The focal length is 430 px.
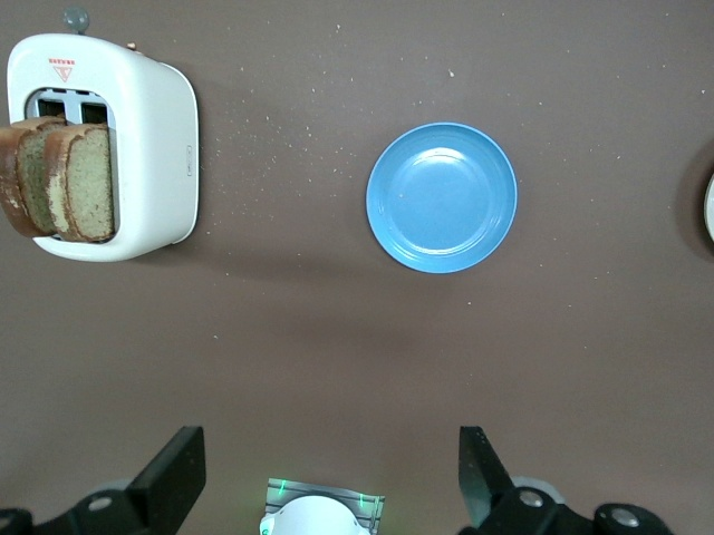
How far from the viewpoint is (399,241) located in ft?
1.96

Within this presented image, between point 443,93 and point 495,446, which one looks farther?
point 495,446

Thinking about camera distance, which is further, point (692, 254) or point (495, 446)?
point (495, 446)

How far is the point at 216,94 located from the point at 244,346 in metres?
0.36

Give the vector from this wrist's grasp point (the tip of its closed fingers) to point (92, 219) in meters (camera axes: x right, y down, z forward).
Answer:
(-0.247, -0.113, 0.245)

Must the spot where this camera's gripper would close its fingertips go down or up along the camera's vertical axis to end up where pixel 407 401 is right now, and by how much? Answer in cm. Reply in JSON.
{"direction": "down", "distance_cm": 13.9}

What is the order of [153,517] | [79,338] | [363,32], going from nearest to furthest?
[153,517] < [363,32] < [79,338]

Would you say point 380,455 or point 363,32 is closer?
point 363,32

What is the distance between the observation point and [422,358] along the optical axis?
25.71 inches

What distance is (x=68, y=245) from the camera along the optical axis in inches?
17.79

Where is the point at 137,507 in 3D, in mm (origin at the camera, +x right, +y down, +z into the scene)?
(-57, 60, 109)

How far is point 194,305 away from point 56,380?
0.871 ft

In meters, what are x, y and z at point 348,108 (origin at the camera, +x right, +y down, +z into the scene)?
(-0.016, -0.215, 0.565)

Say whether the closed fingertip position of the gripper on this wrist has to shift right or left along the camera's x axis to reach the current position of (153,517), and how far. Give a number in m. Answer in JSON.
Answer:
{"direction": "left", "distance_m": 0.045}

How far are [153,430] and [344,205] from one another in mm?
479

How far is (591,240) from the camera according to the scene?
1.979 ft

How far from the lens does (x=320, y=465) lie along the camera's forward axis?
2.313ft

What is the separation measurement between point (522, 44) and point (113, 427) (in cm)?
82.6

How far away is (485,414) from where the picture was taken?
0.68 meters

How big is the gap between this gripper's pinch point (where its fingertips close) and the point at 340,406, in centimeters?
53.3

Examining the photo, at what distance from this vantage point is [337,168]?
0.58 m

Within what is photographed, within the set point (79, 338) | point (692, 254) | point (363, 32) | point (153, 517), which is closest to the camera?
point (153, 517)

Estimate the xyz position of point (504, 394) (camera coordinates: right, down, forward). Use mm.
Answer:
(223, 188, 666)

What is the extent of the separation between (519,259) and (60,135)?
1.802 feet

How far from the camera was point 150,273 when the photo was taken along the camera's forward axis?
0.63 metres

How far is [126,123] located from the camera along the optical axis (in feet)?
1.38

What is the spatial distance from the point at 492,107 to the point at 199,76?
0.38m
